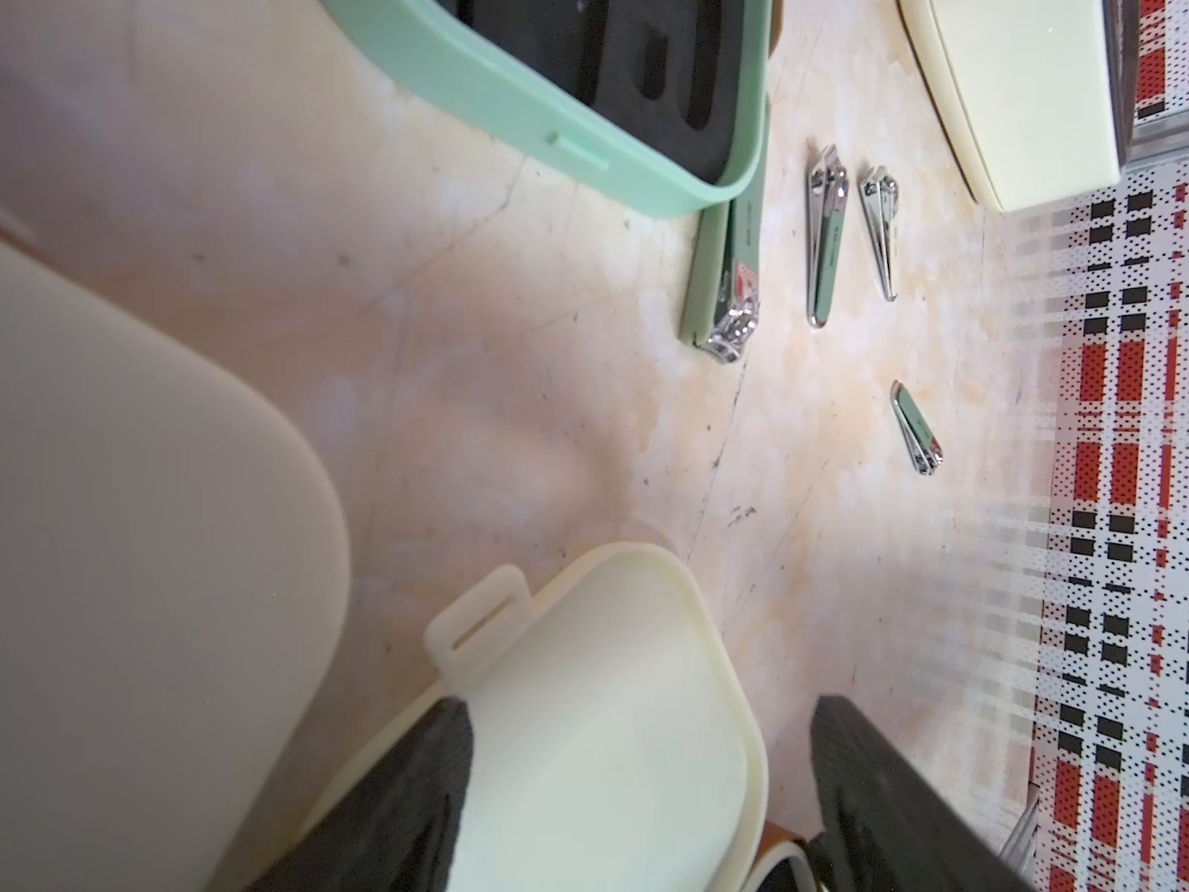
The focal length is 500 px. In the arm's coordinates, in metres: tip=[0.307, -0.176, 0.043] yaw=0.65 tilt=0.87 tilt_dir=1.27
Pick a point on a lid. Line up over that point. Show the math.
Lid: at (606, 718)
Spot straight below the gripper: (550, 674)
Offset right in the picture ≈ 0.018 m
Offset up in the picture ≈ -0.016 m
Picture right, in the arm's axes = (cos(yaw), sin(yaw)) = (cos(0.65), sin(0.65)) = (0.796, 0.605)
Picture up, in the arm's axes = (-sin(yaw), cos(yaw)) = (-0.605, 0.796)
Move = offset right · picture right + offset up · picture up = 0.018 · (0.796, 0.605) + (-0.016) · (-0.605, 0.796) = (0.024, -0.002) m
Goal = tip + move = (0.307, -0.176) + (0.024, -0.002) = (0.331, -0.178) m
Length of the move = √(0.024² + (-0.002)²) = 0.024 m
Lined up before moving (within 0.02 m)? 0.024 ≥ 0.02, so no
